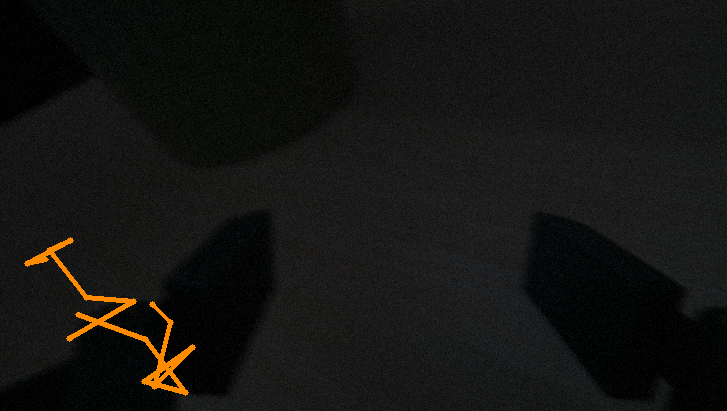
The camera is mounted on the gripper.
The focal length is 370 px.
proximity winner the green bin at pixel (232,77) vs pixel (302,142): The green bin at pixel (232,77)
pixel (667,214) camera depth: 136 mm
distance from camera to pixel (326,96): 250 mm
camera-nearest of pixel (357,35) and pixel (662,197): Pixel (662,197)
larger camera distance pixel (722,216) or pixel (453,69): Pixel (453,69)
